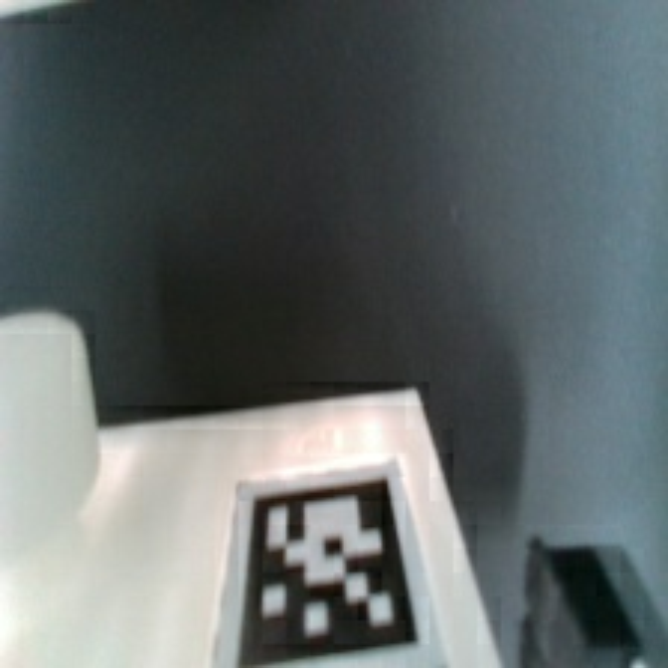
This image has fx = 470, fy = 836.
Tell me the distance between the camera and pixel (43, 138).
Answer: 7.5 cm
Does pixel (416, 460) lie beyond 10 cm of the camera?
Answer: nope
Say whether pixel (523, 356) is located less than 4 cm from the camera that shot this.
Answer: nope
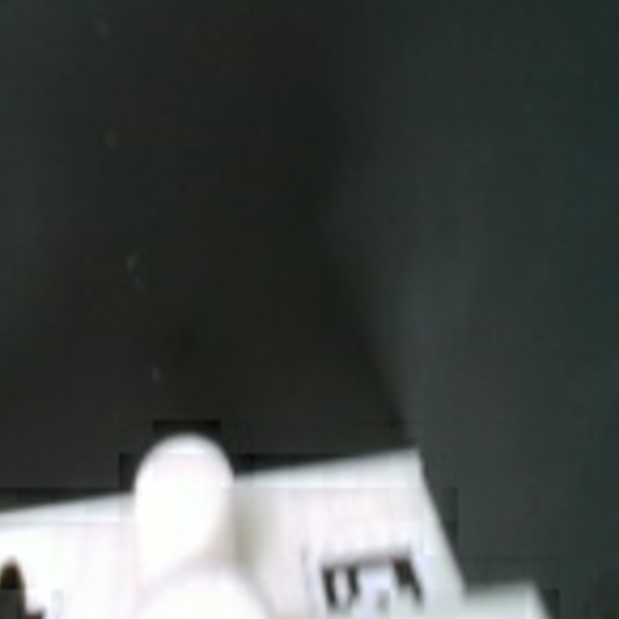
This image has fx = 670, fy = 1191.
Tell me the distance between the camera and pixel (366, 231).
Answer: 15.1 cm
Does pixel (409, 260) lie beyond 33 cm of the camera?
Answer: nope
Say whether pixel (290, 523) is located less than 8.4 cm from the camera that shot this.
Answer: nope
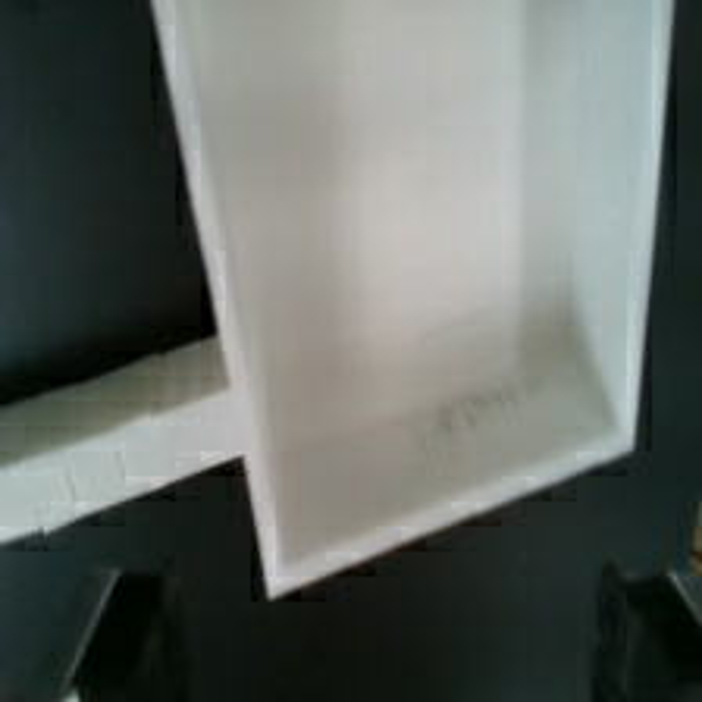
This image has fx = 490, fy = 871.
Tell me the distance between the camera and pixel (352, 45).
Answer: 20.5 cm
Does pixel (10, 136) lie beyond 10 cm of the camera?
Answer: yep
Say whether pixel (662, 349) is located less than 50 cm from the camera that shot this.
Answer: yep
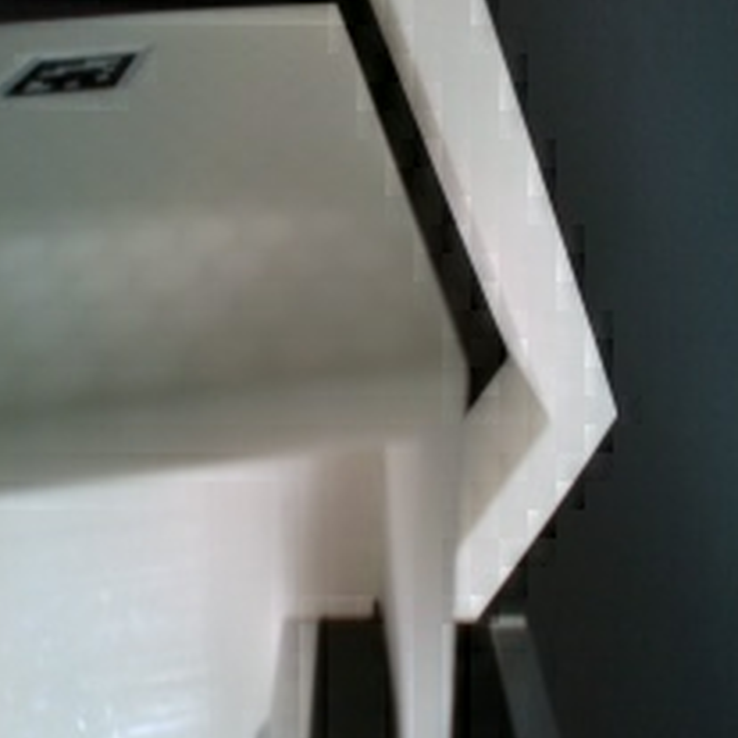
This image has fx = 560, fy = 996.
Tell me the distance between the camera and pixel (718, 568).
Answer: 28.0 cm
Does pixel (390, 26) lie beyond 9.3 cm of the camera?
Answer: yep
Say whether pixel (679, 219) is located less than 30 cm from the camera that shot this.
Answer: yep
